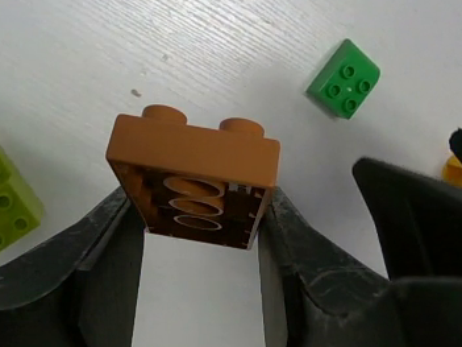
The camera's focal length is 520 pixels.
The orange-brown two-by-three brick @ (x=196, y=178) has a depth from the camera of 10 centimetres.
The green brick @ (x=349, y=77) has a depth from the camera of 35 centimetres.
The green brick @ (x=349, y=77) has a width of 4 centimetres.
